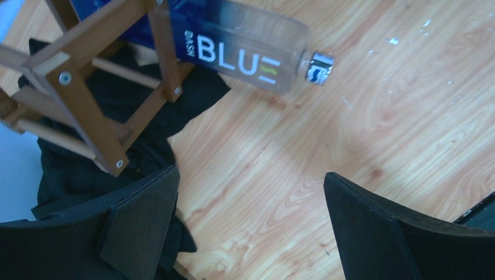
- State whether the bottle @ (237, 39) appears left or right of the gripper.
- It's left for the bottle @ (237, 39).
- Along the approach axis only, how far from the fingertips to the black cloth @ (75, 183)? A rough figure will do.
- Still 11cm.
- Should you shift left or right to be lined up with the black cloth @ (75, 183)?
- Looks like left.
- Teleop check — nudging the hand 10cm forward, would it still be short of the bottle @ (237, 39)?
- Yes.
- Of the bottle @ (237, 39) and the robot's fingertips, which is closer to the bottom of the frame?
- The robot's fingertips are closer to the bottom edge than the bottle @ (237, 39).
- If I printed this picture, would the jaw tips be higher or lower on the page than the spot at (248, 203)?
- The jaw tips are higher in the picture.
